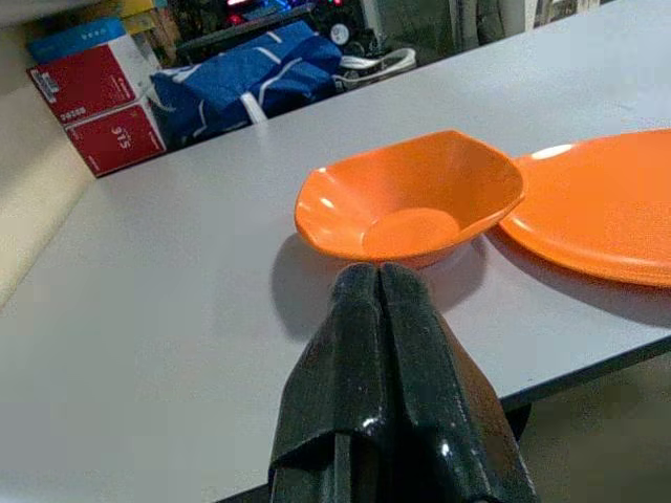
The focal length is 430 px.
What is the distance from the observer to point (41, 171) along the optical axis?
0.688m

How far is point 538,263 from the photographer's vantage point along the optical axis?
32.4 cm

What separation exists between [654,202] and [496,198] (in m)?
0.130

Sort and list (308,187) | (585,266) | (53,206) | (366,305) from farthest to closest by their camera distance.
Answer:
(53,206) → (308,187) → (585,266) → (366,305)

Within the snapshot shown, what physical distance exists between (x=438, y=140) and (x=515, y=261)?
0.491 feet

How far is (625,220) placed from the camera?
33.7cm

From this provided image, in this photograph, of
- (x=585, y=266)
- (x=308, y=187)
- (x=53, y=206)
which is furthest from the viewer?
(x=53, y=206)

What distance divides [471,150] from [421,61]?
60.7 centimetres

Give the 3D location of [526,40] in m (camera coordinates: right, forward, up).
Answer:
(0.362, 0.822, 0.405)

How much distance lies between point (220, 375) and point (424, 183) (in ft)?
0.829

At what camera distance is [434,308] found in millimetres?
78

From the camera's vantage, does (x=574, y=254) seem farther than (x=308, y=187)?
No

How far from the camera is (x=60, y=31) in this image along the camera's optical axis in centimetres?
83.6

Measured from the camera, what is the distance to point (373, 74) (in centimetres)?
88.7

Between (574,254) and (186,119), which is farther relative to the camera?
(186,119)

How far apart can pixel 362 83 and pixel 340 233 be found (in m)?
0.590

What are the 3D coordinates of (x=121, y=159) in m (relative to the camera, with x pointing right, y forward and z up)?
(-0.433, 0.844, 0.179)

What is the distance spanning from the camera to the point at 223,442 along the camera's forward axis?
272mm

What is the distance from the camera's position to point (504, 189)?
1.108 feet

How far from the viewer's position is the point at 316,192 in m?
0.407

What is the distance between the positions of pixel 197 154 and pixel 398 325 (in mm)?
770

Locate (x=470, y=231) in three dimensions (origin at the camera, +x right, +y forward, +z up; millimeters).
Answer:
(88, 288, 13)
